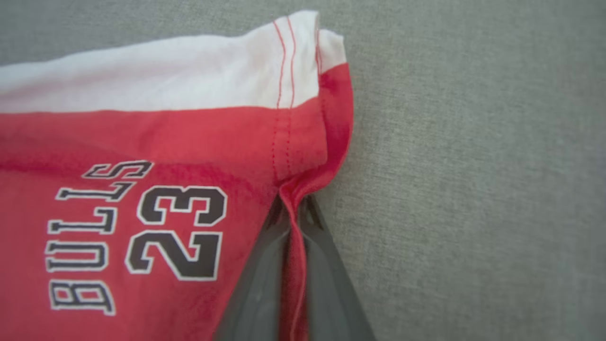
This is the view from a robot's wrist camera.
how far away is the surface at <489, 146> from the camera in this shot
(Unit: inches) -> ~3.6 inches.
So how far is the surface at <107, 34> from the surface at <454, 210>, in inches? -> ~7.3 inches.
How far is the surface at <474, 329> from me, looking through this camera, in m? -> ~0.081 metres.
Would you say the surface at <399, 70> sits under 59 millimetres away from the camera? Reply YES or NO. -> NO.
